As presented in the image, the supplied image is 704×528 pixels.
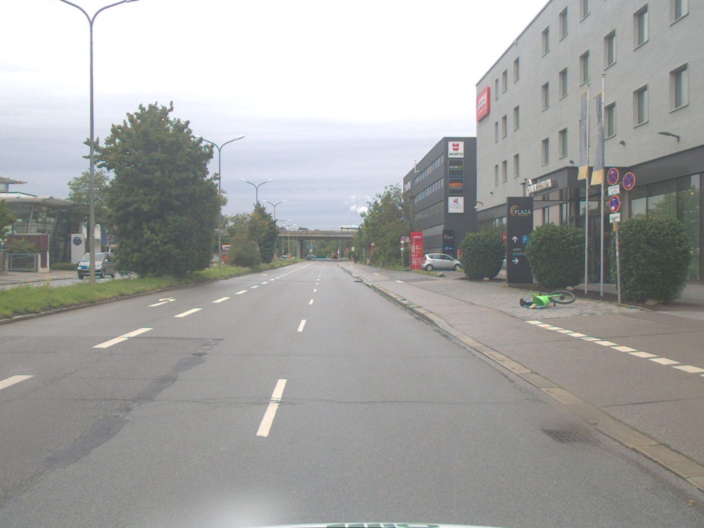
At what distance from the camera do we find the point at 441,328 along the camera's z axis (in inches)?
601

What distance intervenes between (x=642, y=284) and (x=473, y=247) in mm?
19896

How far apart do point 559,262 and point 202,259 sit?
22.0 m

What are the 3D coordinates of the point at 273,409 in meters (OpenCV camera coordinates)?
(-0.80, 1.41, 7.21)

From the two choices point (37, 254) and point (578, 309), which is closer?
point (578, 309)

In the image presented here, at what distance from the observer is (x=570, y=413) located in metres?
7.21

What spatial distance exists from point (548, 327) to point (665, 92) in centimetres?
1724

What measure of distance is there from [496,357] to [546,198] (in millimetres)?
28499

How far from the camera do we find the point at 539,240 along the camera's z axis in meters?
26.8

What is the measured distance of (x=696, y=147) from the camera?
83.0 feet

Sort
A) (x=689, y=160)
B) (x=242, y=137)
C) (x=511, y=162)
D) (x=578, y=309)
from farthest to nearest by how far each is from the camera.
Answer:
1. (x=242, y=137)
2. (x=511, y=162)
3. (x=689, y=160)
4. (x=578, y=309)

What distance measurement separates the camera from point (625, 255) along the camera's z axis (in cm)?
1966

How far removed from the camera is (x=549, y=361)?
10.3 meters

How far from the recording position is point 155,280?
103 feet

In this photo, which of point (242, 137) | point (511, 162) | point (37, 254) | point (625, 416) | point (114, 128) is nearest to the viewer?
point (625, 416)

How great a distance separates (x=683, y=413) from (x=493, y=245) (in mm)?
32485

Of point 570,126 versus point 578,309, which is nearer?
point 578,309

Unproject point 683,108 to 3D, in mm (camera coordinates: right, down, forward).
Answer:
(12125, -5410, 26065)

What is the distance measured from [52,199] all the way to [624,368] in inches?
2812

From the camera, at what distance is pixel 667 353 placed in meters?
10.0

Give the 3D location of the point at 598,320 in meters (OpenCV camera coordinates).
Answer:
(5.09, 1.12, 14.74)

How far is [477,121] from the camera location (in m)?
60.8

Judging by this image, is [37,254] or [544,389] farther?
[37,254]
